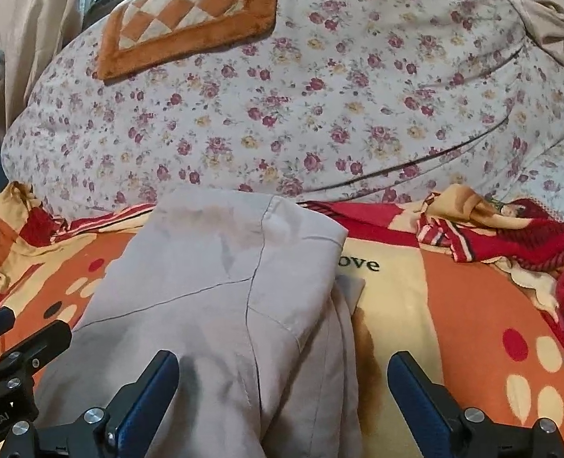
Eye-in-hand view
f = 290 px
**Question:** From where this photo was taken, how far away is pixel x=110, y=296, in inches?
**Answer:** Looks like 7.6 in.

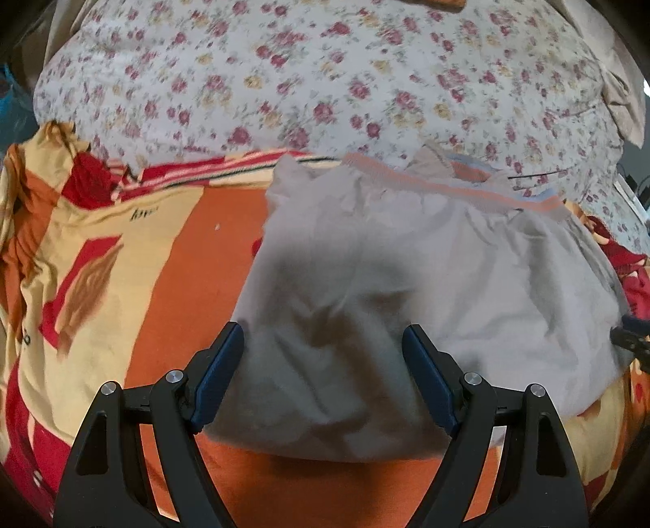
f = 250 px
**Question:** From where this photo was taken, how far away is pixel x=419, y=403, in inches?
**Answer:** Looks like 3.6 in.

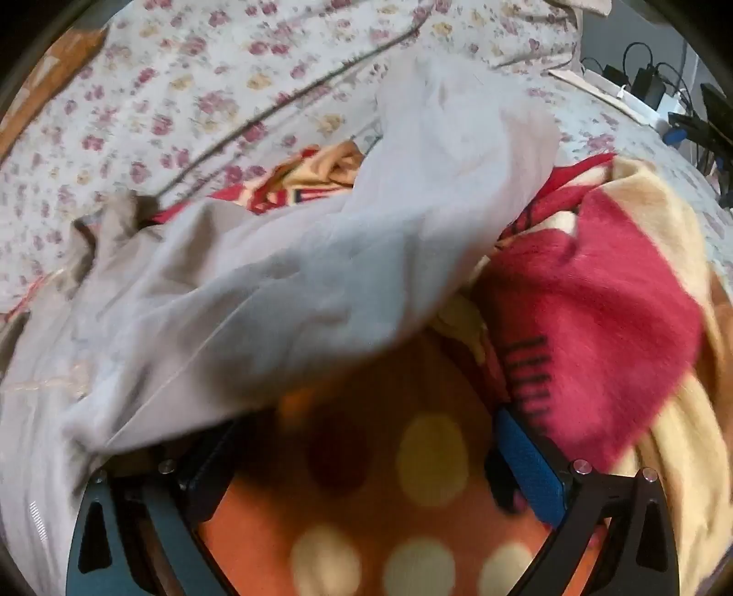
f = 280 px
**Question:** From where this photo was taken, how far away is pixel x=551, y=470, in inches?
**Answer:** Looks like 2.4 in.

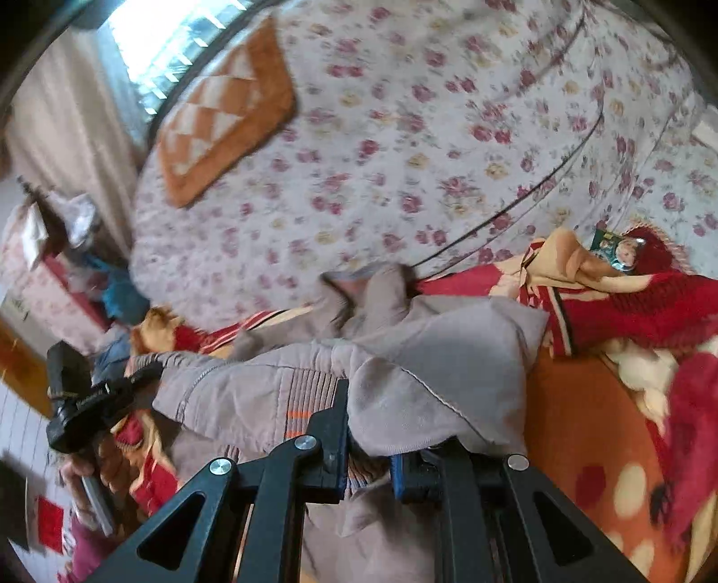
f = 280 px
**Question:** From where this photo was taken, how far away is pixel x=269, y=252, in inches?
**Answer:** Looks like 18.3 in.

